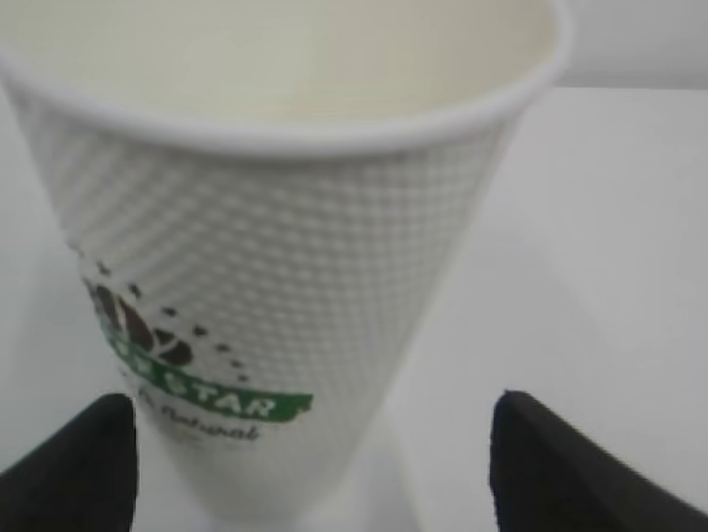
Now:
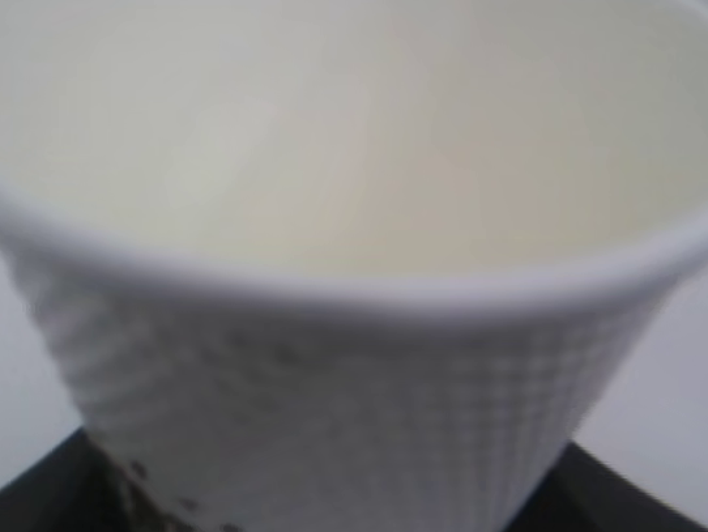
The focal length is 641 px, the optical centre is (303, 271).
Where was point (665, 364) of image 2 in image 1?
out of view
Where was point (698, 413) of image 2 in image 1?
out of view
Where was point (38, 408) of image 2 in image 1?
hidden
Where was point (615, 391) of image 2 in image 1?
out of view
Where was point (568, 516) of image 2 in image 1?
on the gripper
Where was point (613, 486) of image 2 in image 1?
on the gripper
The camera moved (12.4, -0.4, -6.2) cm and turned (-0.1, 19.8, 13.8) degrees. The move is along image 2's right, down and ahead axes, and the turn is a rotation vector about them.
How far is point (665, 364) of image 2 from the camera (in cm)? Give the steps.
Match in image 1: out of view, so can't triangulate
Estimated depth ≈ 30.1 cm
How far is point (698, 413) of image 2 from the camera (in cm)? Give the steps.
Match in image 1: out of view, so can't triangulate
Estimated depth ≈ 27.9 cm
